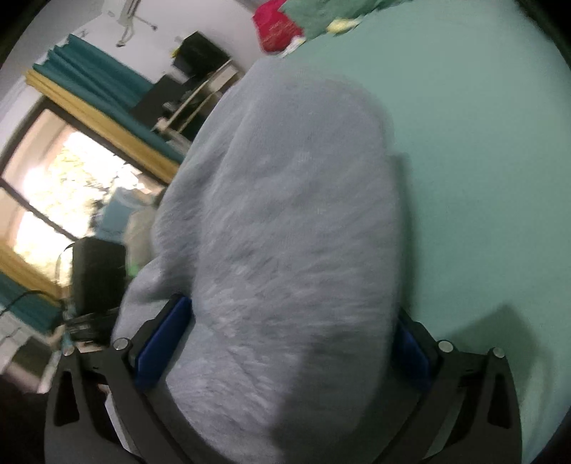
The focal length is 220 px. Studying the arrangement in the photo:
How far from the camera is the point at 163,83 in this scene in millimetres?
1307

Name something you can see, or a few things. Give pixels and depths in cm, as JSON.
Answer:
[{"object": "desk", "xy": [200, 89], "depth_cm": 132.5}]

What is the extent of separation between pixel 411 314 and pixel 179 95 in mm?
2017

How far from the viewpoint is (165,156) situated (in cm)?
135.5

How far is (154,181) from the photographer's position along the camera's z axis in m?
1.505

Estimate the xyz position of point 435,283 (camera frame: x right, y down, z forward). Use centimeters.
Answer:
(6.9, 2.1, 8.1)

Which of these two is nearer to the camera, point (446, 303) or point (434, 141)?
point (446, 303)

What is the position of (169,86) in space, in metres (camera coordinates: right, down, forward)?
(-0.961, -1.271, 1.339)

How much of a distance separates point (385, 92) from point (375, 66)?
0.307 ft

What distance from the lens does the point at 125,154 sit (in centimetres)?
129.1

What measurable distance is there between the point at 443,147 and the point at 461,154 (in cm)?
1.4

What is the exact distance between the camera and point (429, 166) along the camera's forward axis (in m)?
0.108

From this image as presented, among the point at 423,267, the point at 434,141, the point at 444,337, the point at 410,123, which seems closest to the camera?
the point at 444,337

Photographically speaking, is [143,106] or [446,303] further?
[143,106]

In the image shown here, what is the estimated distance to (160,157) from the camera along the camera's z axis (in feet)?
4.387

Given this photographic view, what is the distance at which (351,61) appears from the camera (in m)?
0.272

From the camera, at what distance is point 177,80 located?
1364 mm

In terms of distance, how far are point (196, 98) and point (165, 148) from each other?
49.8 cm
